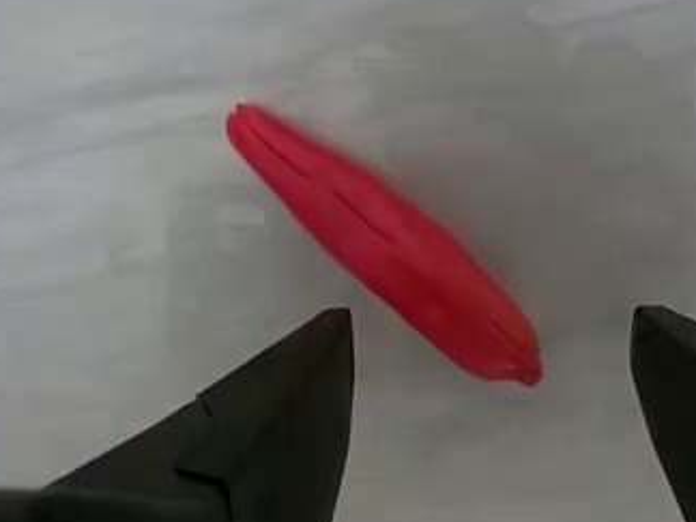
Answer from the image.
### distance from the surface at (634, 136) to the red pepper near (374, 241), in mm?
44 millimetres

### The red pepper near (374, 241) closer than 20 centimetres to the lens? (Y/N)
Y

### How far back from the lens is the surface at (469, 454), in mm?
119 millimetres

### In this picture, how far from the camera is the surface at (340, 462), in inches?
4 inches

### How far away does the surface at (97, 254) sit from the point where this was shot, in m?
0.12 metres

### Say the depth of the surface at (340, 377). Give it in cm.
10 centimetres

